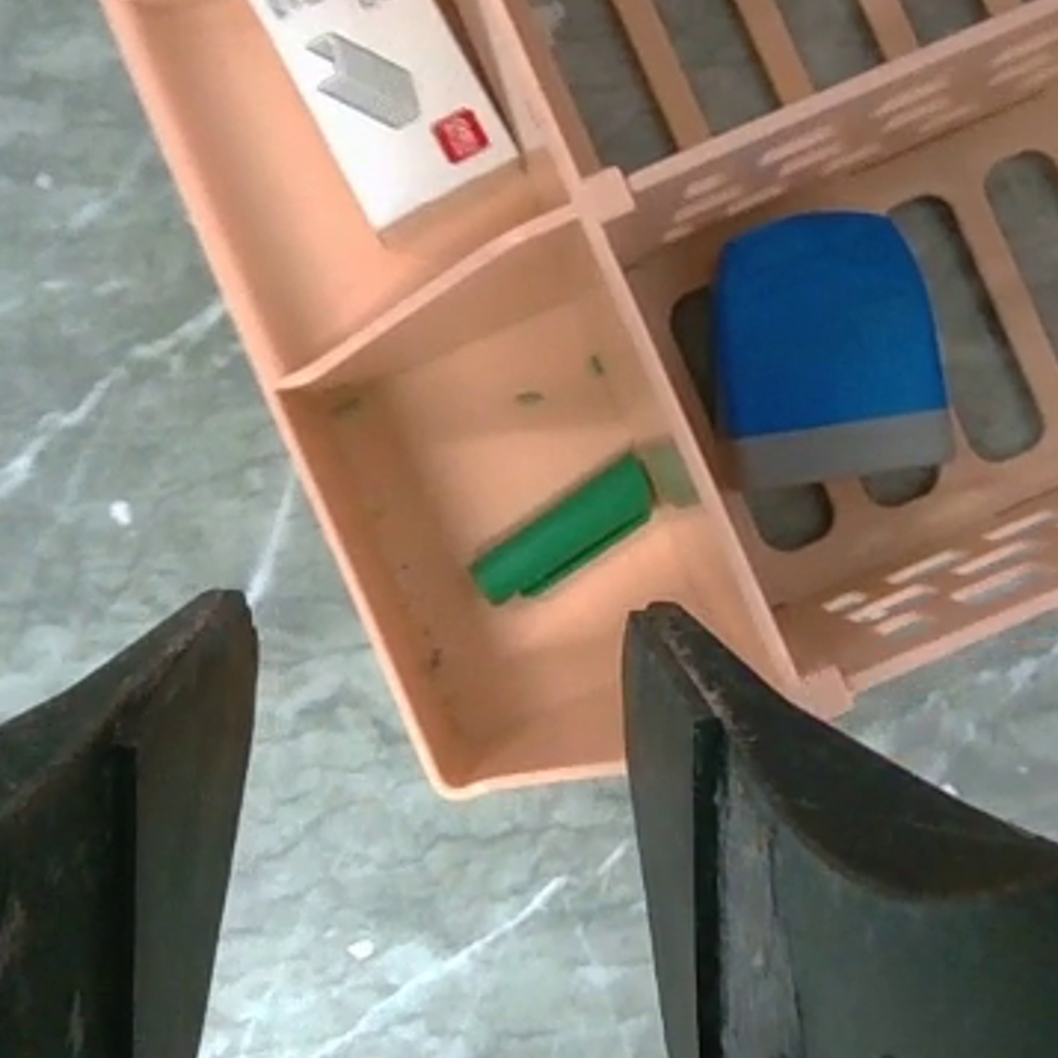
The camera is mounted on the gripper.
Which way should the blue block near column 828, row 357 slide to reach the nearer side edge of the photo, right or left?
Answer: right
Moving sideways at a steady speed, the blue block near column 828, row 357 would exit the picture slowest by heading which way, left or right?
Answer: left
